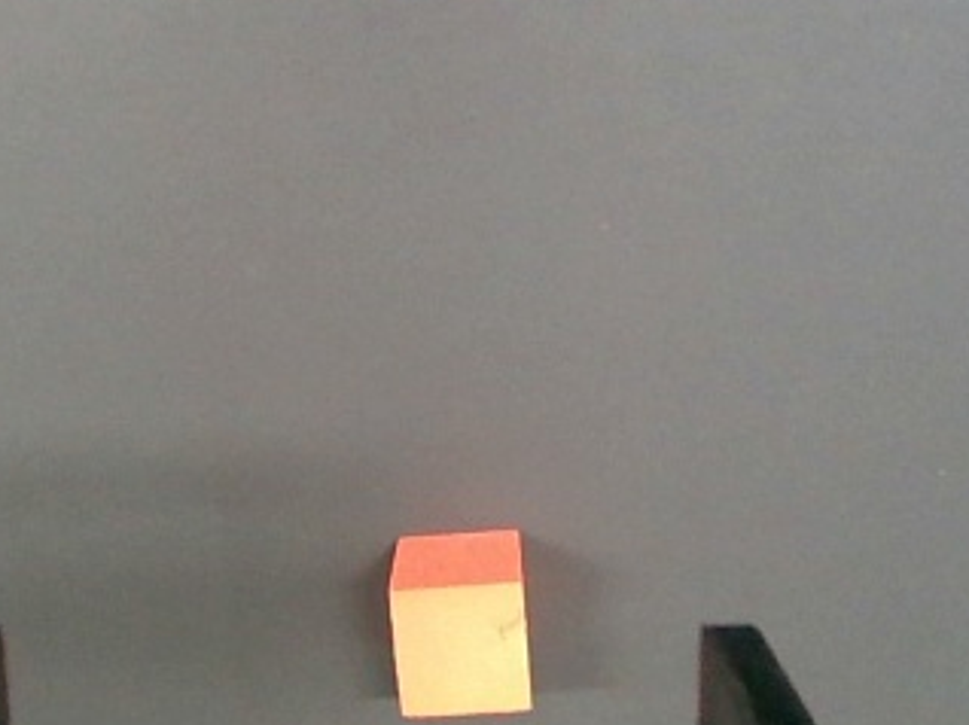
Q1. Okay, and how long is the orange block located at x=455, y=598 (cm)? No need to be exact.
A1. 8 cm.

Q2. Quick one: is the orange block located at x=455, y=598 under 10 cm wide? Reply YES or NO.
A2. YES.

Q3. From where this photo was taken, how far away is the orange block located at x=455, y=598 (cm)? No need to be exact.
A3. 53 cm.

